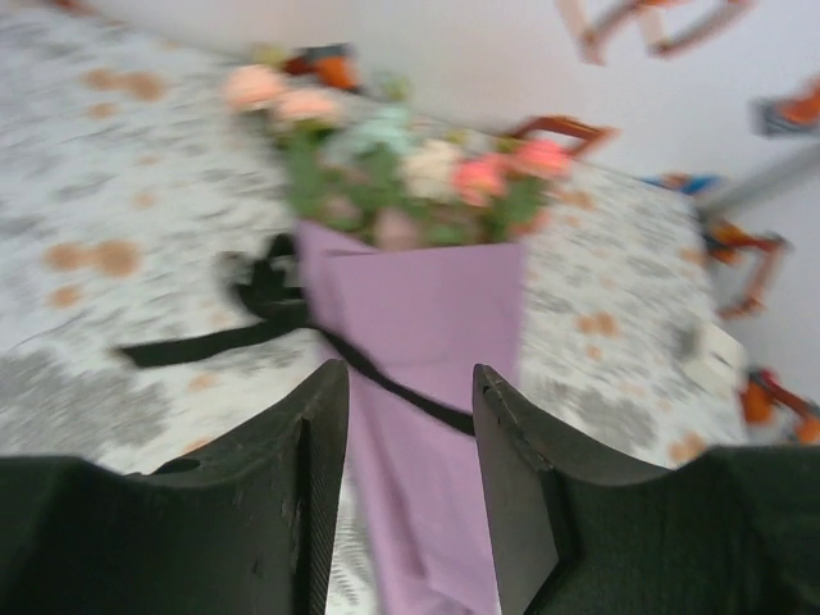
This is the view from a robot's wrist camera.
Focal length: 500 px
- As the camera sees it, are both 'the gripper isn't right of the black ribbon near <258, 282>' and 'the black ribbon near <258, 282> isn't left of the gripper' true?
- no
- Suppose I mirror this picture across its vertical axis. Would the black ribbon near <258, 282> then appear on the right or left?
- right
